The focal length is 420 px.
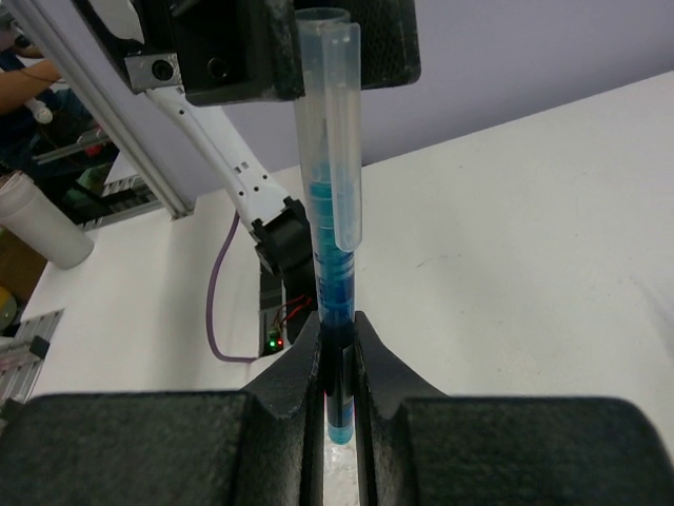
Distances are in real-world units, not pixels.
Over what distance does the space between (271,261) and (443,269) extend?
0.235 m

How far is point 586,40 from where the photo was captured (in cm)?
69.0

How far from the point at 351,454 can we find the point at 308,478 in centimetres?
42.2

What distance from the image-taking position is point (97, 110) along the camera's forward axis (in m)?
0.656

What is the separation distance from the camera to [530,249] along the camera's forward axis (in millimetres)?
554

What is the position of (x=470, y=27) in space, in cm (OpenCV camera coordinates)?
(19.9, -36.9, 65.4)

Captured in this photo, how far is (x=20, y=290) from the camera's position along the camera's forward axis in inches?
85.88

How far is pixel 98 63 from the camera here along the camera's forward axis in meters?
0.621

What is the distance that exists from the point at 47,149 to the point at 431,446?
172.3cm

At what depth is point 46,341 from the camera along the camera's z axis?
69.4 cm

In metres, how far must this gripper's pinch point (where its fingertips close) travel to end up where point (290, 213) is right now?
0.369

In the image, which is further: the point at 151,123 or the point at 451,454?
the point at 151,123

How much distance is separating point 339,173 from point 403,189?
2.079 ft

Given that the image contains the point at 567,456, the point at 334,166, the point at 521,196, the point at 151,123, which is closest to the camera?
the point at 567,456

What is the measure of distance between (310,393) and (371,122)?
73.8 centimetres

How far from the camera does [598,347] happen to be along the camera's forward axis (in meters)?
0.447

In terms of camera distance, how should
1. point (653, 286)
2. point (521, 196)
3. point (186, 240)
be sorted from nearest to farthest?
point (653, 286) < point (521, 196) < point (186, 240)

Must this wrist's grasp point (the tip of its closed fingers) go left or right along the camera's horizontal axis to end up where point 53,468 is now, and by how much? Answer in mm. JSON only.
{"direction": "left", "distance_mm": 20}

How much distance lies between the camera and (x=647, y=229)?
0.523m

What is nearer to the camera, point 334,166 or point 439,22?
point 334,166

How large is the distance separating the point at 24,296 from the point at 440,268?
2.455m

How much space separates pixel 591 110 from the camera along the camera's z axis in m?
0.697

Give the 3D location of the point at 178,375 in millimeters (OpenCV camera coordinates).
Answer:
(-234, 163, 578)

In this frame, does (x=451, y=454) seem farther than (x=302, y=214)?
No

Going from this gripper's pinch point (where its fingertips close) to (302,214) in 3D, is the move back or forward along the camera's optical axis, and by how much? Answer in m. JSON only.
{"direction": "forward", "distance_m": 0.357}

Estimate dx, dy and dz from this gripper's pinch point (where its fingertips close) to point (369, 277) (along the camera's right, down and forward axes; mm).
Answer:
(36, 8, 451)

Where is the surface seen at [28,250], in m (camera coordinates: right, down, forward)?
(-1.743, -0.051, 2.252)
